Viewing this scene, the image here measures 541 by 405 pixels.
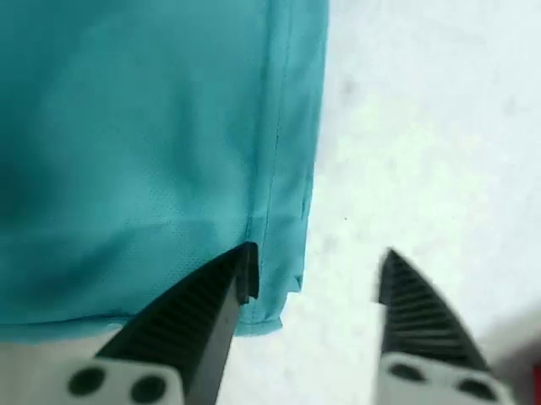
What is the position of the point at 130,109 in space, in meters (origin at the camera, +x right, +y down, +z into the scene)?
(-0.056, -0.035, 0.144)

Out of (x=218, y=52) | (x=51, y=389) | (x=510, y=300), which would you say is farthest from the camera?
(x=510, y=300)

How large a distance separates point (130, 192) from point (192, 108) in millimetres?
42

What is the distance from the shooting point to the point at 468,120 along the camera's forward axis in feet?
0.478

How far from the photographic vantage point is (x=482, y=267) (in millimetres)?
168

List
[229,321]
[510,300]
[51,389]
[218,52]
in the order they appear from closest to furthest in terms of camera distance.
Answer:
[51,389] < [229,321] < [218,52] < [510,300]

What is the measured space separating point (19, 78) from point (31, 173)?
3.6 centimetres

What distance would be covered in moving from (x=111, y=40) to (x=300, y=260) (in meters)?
0.113

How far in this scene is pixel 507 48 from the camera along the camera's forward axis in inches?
5.36

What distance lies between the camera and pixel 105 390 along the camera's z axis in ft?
0.225

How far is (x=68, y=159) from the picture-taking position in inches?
5.81

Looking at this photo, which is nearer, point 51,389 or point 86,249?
point 51,389

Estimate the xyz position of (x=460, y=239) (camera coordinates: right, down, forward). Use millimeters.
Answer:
(78, 16, 164)

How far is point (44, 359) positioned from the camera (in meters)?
0.195

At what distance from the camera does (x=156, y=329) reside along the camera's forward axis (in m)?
0.091

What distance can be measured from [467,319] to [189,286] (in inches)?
5.36

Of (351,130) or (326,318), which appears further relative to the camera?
(326,318)

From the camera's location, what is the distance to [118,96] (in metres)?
0.142

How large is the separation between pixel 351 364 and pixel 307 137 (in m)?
0.116

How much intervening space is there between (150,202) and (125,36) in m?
0.062

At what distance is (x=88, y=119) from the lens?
14.4 cm

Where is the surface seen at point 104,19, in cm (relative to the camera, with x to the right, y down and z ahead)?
(-6.1, -6.4, 13.4)

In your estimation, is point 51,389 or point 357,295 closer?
point 51,389
